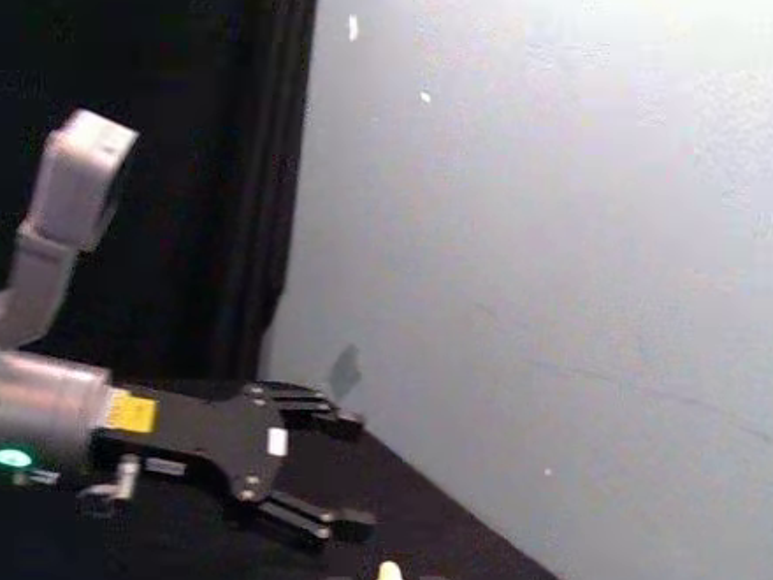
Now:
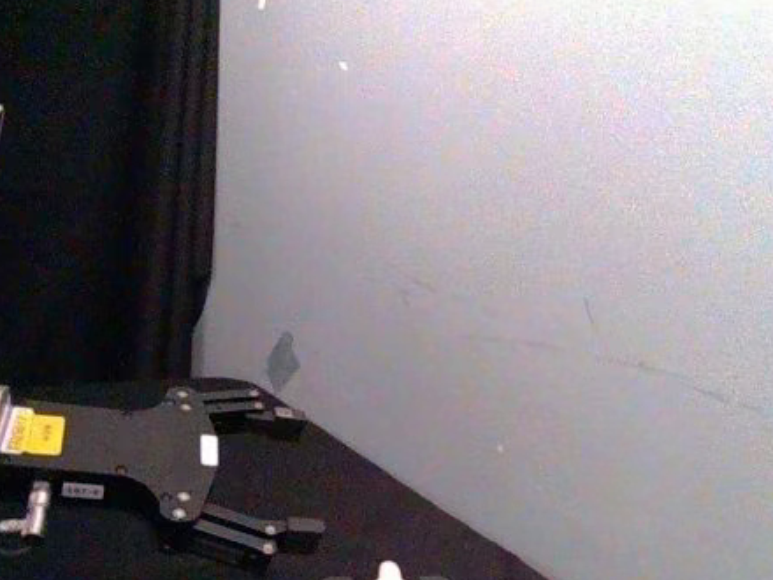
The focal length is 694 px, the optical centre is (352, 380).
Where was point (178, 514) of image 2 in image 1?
[246, 494]
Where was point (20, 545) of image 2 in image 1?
[109, 508]
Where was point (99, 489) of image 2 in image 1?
[179, 466]
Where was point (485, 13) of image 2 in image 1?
[566, 56]
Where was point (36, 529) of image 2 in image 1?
[123, 495]
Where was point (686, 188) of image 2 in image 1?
[747, 235]
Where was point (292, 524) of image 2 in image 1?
[346, 515]
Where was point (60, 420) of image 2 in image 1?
[150, 403]
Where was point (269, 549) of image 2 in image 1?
[324, 534]
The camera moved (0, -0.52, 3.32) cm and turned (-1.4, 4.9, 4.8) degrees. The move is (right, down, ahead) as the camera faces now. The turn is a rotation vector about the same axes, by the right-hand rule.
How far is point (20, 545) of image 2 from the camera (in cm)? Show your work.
In image 1: (109, 508)
Lens distortion: small
With the camera's turn undone = (109, 508) rotated by (1.4, -4.9, -4.8) degrees = (53, 518)
Disparity in x = 53 - 20 = 33 px
Pixels from centre = 53 - 352 = -299 px
Depth = (focal length × move right - pixels from centre × move ahead) / disparity = (694 × 0 - (-299) × 3.32) / 33 = (0 - (-992.68)) / 33 = 992.68 / 33 = 30.1 cm
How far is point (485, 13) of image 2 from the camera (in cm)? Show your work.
In image 1: (566, 56)
Lens distortion: small
With the camera's turn undone = (566, 56) rotated by (1.4, -4.9, -4.8) degrees = (477, 28)
Disparity in y = 28 - 13 = 15 px
Pixels from centre = 28 - 380 = -352 px
Depth = (focal length × move down - pixels from centre × move ahead) / disparity = (694 × (-0.52) - (-352) × 3.32) / 15 = (-360.88 - (-1168.64)) / 15 = 807.76 / 15 = 53.9 cm
